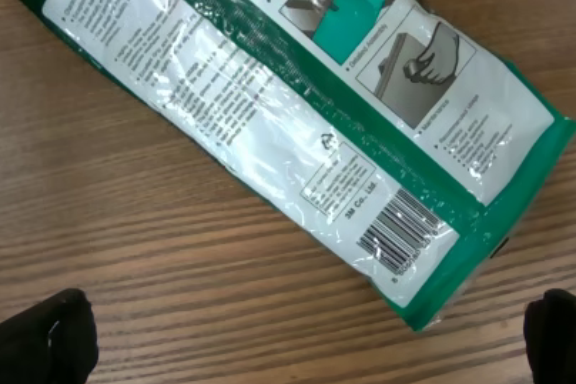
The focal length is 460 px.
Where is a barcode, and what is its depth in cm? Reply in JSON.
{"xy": [404, 229], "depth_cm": 23.2}
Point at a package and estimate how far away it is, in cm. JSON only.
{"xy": [391, 134], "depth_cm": 22.5}
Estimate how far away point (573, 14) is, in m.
0.289
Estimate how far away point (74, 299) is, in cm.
9.0
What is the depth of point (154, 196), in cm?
24.8
